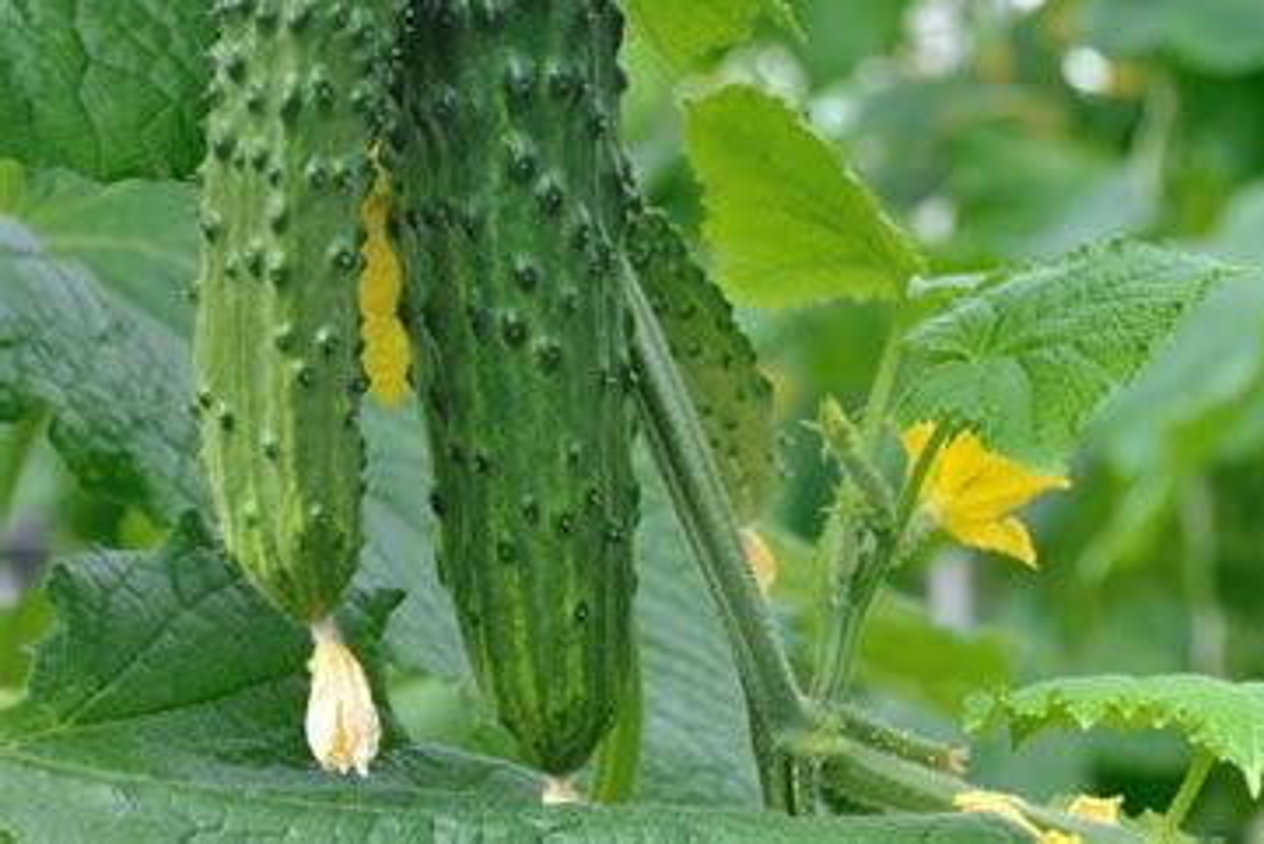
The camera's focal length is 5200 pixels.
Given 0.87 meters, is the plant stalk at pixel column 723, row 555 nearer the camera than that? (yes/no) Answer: yes
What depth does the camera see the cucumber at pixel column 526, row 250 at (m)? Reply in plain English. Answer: Roughly 0.650 meters from the viewpoint.
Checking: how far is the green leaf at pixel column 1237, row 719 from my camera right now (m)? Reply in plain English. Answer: 0.640 meters from the camera.
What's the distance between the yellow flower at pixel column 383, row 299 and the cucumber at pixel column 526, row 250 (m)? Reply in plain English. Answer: Looks like 0.049 meters.
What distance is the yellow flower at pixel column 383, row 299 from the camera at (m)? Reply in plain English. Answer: About 0.693 meters.
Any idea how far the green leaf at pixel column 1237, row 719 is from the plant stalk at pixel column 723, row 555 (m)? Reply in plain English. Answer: Straight line: 0.073 meters.
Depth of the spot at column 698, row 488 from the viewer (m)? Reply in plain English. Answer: It's 0.673 meters away.
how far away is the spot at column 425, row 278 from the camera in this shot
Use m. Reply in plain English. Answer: 0.657 meters from the camera.
